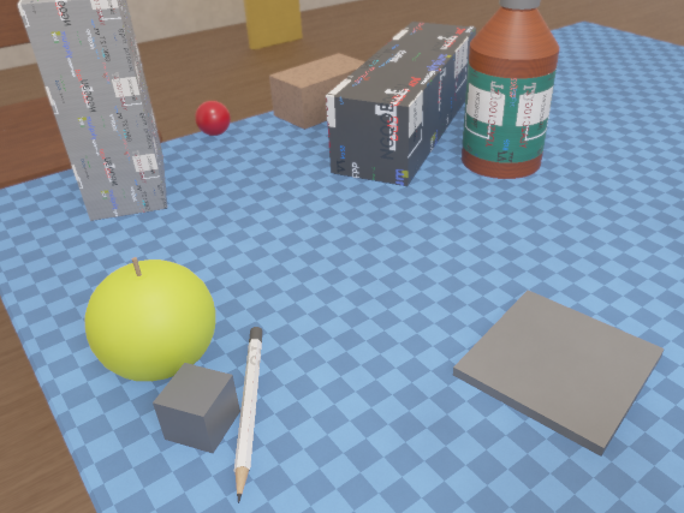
distance camera to the spot at (28, 183) (inches): 21
farther from lens, the box @ (96, 88) or the cube @ (197, 407): box
the box @ (96, 88) / the ball @ (213, 118) distance (inches): 6
Euclidean distance the cube @ (197, 407) to the bottle @ (510, 87) (inches): 13
farther from camera (the spot at (184, 290) vs the spot at (642, 276)): spot at (642, 276)
